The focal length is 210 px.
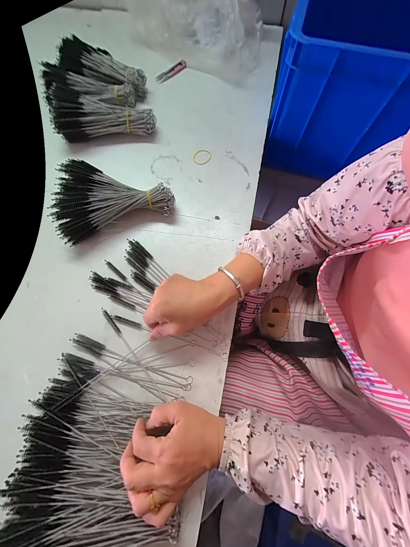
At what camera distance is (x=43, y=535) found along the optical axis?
0.223 meters

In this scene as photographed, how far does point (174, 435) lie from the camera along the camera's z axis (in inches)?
9.24

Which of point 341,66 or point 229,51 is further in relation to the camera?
point 229,51

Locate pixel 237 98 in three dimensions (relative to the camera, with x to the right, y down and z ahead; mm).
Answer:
(84, -445, 529)

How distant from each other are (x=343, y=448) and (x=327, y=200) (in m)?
0.310

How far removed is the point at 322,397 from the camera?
1.083ft

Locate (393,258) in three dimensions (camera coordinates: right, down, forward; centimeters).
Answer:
(17.9, -1.4, 19.8)

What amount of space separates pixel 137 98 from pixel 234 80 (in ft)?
0.893

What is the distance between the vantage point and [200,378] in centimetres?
31.2

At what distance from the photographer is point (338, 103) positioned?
39.7cm

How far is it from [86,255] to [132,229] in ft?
0.310

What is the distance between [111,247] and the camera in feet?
1.244

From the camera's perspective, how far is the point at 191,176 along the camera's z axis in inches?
17.34

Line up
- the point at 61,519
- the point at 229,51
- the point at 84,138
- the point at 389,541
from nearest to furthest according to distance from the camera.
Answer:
the point at 389,541 < the point at 61,519 < the point at 84,138 < the point at 229,51

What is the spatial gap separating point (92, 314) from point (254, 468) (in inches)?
11.91

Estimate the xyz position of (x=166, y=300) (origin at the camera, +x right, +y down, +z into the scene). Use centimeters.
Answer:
(-5.0, 3.5, 27.2)

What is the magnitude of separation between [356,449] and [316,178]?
55.8cm

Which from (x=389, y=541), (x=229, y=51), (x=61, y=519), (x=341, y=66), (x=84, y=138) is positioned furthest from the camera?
(x=229, y=51)

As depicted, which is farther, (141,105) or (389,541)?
(141,105)

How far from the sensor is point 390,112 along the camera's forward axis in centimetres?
36.9

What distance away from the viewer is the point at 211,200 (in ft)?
1.360

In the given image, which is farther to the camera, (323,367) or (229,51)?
(229,51)

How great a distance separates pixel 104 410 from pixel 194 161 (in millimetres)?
479
